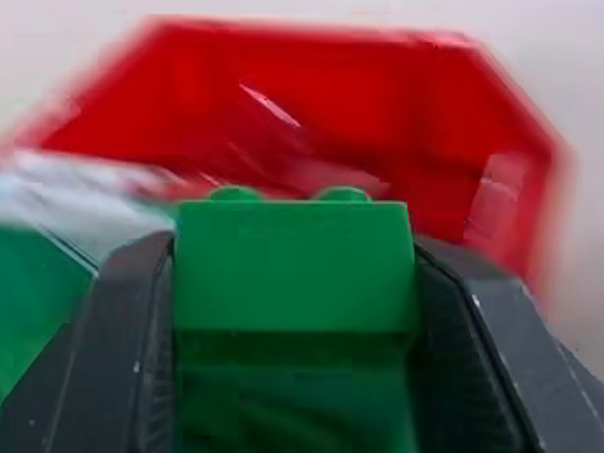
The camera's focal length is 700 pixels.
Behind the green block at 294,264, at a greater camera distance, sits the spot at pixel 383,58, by 18.9 cm.
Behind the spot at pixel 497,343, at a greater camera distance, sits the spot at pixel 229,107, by 24.9 cm.
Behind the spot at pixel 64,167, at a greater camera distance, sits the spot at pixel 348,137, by 7.7 cm.
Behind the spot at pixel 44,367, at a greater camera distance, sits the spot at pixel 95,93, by 21.2 cm.
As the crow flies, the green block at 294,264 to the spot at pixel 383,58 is 20.5 cm.
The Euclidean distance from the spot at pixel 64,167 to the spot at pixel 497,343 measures 19.0 cm.
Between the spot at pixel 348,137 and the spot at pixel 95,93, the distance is 10.9 cm.
